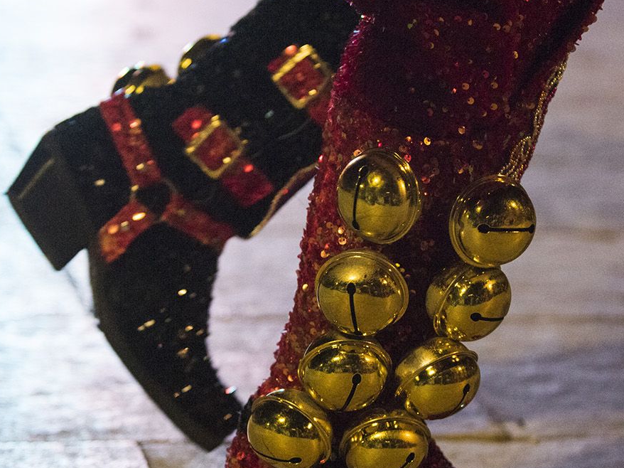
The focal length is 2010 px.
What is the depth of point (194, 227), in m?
1.648
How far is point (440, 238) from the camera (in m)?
1.559
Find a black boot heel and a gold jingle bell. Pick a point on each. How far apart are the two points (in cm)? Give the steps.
Black boot heel: pixel (52, 204), depth: about 163.2 cm
Gold jingle bell: pixel (378, 196), depth: about 148.3 cm
Offset in the image plane: about 26.5 cm
Depth offset = 163.2 - 148.3 = 14.9 cm
Total distance = sqrt(offset in the image plane^2 + depth offset^2) = sqrt(26.5^2 + 14.9^2) = 30.4 cm
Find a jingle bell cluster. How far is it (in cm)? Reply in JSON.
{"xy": [376, 310], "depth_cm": 151.1}
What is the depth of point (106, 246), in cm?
162.1
